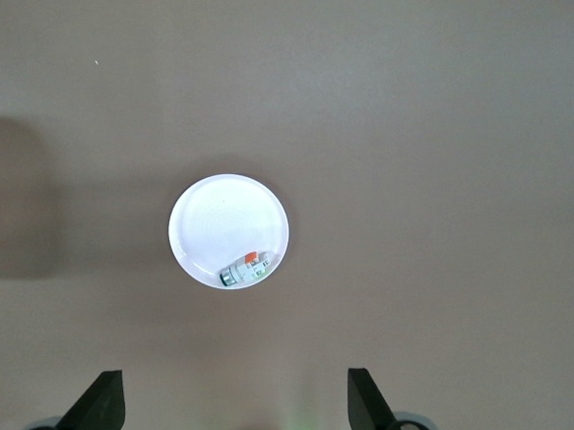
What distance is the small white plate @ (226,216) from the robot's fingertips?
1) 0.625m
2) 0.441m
2) 0.441m
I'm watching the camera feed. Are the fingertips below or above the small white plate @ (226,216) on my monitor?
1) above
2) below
2) below
